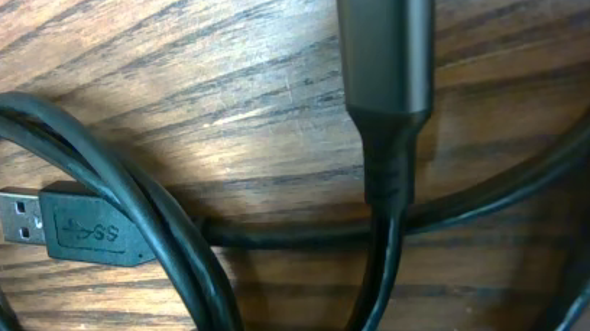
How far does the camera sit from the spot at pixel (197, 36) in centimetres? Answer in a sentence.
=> In camera coordinates, the spot at pixel (197, 36) has a depth of 8.8 cm.
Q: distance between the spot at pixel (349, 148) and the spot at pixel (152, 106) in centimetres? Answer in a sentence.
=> The spot at pixel (349, 148) and the spot at pixel (152, 106) sit about 4.1 cm from each other.
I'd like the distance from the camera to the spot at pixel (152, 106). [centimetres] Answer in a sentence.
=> From the lens, the spot at pixel (152, 106) is about 9.4 cm away.
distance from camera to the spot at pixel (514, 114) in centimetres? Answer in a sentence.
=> In camera coordinates, the spot at pixel (514, 114) has a depth of 7.6 cm.
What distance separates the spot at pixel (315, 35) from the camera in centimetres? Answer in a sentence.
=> The z-distance from the camera to the spot at pixel (315, 35) is 8.2 cm.
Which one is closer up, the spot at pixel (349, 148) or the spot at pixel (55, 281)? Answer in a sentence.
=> Checking the spot at pixel (349, 148) against the spot at pixel (55, 281), the one with less depth is the spot at pixel (349, 148).
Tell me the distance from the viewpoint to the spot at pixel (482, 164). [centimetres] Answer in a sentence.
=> Looking through the camera, the spot at pixel (482, 164) is about 7.9 cm away.
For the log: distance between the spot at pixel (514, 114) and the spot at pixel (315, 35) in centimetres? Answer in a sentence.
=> The distance separating the spot at pixel (514, 114) and the spot at pixel (315, 35) is roughly 3.4 cm.
